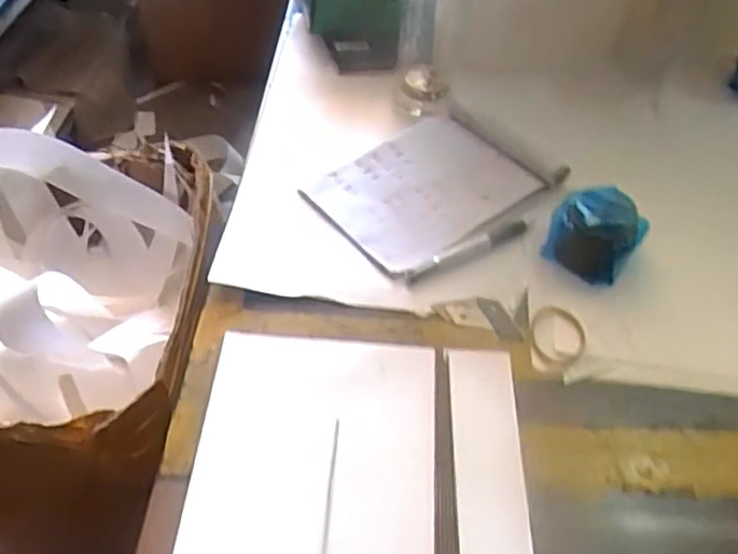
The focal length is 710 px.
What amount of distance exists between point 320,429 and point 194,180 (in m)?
0.675

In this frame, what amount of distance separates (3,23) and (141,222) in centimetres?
135.2

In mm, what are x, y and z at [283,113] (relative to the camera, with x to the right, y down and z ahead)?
(-84, -161, 698)

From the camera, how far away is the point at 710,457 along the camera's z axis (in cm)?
46.5

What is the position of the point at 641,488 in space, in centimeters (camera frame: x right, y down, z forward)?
(17.3, 13.4, 44.8)

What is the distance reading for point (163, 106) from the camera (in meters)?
2.224

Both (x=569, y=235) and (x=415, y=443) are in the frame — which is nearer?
(x=415, y=443)

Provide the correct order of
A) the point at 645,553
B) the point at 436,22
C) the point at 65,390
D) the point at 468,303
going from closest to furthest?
the point at 645,553, the point at 468,303, the point at 436,22, the point at 65,390

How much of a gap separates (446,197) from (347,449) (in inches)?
10.34

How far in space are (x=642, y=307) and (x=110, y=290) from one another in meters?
0.814

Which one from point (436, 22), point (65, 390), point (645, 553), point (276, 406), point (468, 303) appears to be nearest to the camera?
point (645, 553)

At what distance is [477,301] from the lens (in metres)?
0.550

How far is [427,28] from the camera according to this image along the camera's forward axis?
29.13 inches

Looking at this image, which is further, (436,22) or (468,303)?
(436,22)

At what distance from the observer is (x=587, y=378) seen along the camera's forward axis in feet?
1.670

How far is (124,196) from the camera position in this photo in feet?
3.460

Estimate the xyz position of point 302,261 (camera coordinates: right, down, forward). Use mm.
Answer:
(-53, -12, 564)

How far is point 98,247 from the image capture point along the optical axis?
1083 mm

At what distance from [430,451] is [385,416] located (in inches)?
1.49

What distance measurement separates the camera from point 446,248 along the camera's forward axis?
0.593m

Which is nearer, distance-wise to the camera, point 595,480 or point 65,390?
point 595,480

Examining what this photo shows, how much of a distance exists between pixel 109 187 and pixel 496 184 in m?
0.649

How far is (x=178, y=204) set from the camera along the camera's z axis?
3.588 ft
